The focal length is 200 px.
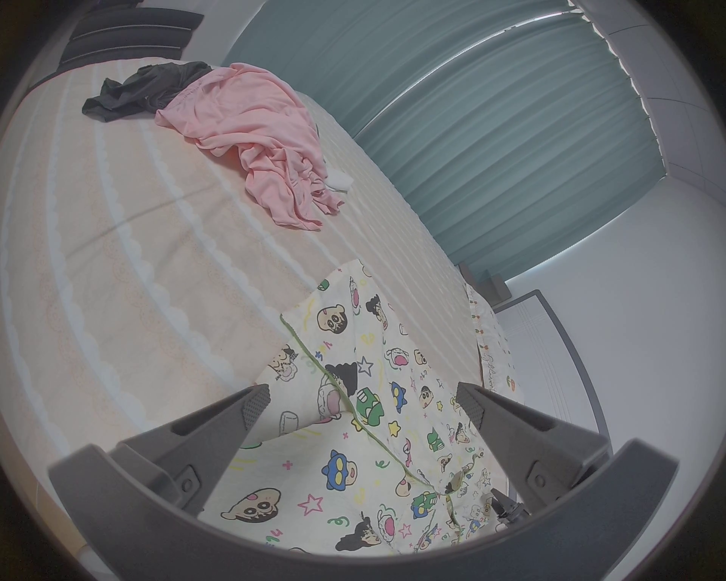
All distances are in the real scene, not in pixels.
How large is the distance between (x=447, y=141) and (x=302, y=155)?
4.098 ft

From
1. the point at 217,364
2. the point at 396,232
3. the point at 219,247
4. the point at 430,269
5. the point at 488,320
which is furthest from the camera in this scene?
the point at 488,320

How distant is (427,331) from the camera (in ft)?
1.523

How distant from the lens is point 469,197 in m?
1.207

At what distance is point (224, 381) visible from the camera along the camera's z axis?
0.453 ft

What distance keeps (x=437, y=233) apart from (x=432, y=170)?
18.78 inches

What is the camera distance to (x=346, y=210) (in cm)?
45.2

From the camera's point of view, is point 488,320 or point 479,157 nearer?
point 488,320

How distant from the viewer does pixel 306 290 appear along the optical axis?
253mm

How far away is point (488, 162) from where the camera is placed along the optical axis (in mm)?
1028

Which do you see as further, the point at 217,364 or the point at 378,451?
the point at 378,451

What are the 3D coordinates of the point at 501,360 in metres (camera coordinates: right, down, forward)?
(0.568, 0.283, 0.660)

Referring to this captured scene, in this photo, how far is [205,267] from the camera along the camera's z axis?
16.8cm

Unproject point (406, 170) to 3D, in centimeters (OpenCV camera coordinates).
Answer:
(31.8, -84.3, 122.6)

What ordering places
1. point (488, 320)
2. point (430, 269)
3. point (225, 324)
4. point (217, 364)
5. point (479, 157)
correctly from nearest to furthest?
point (217, 364) → point (225, 324) → point (430, 269) → point (488, 320) → point (479, 157)

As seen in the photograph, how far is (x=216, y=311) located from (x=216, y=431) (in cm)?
14.5

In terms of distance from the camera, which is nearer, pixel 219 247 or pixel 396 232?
pixel 219 247

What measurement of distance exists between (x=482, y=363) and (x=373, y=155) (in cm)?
142.1

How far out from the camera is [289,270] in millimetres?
248

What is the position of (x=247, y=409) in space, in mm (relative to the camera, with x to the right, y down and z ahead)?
(-51, 53, 71)

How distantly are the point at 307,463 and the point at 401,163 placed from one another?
1533 millimetres

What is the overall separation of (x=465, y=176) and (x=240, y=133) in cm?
140.5

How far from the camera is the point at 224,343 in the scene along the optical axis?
0.153 meters
